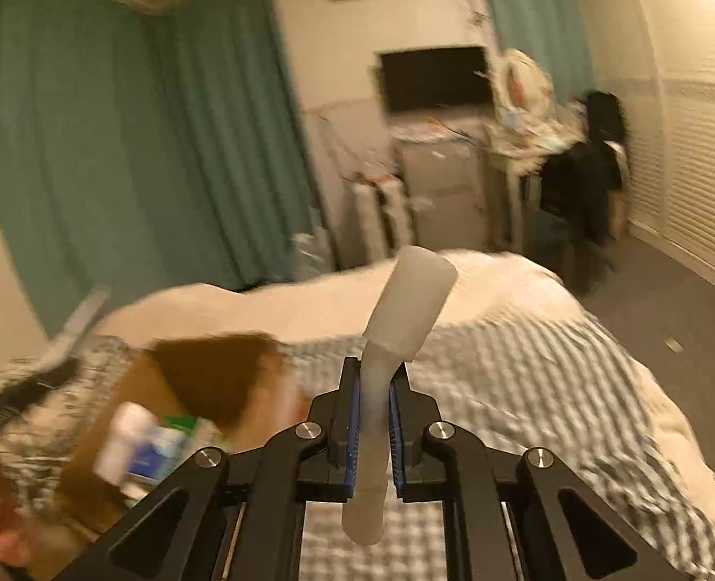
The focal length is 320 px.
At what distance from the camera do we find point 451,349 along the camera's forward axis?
431mm

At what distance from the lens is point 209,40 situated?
164.9 centimetres

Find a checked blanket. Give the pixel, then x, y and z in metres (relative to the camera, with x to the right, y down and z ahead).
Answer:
(505, 377), at (0.187, 0.112, 0.374)

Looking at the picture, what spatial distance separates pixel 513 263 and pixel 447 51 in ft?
6.08

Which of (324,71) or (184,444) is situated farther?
(324,71)

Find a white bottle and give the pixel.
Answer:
(123, 438)

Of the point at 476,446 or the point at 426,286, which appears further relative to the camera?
the point at 426,286

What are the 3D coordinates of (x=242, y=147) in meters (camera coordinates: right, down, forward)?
(-0.828, -1.008, 2.051)

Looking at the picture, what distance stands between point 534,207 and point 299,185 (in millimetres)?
1554

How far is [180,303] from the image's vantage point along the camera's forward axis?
68.7cm

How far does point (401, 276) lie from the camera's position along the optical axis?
4.29 inches

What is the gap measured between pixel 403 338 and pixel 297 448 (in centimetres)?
5.2

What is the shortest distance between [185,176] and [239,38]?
1096 mm

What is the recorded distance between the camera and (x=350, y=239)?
7.679 ft

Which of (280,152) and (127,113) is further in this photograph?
(280,152)

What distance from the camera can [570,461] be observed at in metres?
0.26

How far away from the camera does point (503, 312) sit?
0.50 meters

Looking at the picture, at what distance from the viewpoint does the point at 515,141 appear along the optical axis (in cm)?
173.2

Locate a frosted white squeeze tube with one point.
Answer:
(404, 309)

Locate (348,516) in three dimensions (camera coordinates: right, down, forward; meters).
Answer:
(-0.005, 0.107, 0.128)
